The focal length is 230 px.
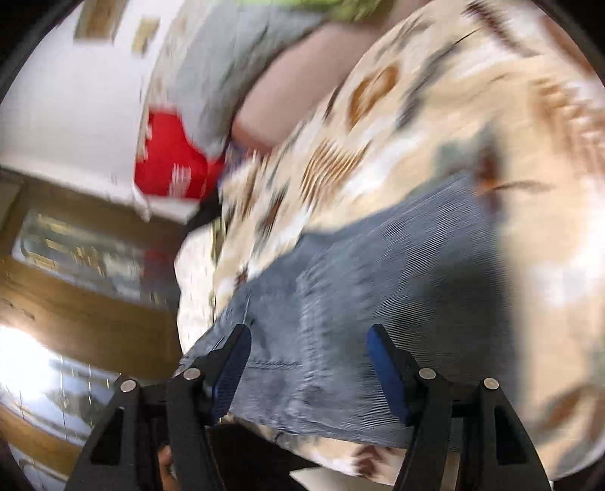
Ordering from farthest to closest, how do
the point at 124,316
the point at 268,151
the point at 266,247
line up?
the point at 124,316 → the point at 268,151 → the point at 266,247

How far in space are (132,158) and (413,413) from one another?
1481 mm

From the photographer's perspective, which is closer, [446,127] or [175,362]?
[446,127]

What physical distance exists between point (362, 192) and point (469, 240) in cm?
14.3

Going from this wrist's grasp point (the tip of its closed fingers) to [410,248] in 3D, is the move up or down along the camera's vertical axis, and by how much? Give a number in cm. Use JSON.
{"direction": "up", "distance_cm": 5.0}

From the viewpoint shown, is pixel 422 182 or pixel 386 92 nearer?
pixel 422 182

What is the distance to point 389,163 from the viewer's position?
0.217 metres

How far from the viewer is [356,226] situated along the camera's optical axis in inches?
8.27

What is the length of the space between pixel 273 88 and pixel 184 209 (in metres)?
1.028

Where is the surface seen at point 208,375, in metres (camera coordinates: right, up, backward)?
(-0.037, -0.041, -0.075)

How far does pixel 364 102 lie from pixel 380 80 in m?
0.053

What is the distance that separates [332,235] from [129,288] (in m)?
1.275

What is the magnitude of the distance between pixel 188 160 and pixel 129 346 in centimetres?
99.2

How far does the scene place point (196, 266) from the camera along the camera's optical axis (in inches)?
26.85

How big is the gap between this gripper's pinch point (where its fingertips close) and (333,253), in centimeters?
11.0

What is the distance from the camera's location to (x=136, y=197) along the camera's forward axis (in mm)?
577

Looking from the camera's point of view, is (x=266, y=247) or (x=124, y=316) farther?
(x=124, y=316)

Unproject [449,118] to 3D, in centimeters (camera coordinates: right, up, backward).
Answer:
(13.9, 14.5, -16.1)

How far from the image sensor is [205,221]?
783mm

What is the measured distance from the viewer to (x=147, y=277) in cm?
109.5

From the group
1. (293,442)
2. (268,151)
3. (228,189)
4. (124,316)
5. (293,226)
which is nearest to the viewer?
(293,442)

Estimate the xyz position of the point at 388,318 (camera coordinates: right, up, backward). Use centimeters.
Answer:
(6.2, -4.0, -16.7)

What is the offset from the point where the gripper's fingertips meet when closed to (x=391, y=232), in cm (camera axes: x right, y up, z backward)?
(6.8, 6.4, -5.0)

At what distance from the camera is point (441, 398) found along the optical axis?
5.9 centimetres

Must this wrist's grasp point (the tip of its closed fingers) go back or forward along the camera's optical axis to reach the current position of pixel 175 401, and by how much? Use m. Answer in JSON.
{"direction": "back", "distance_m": 0.072}

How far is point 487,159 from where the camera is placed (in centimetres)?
12.8

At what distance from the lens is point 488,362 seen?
0.098m
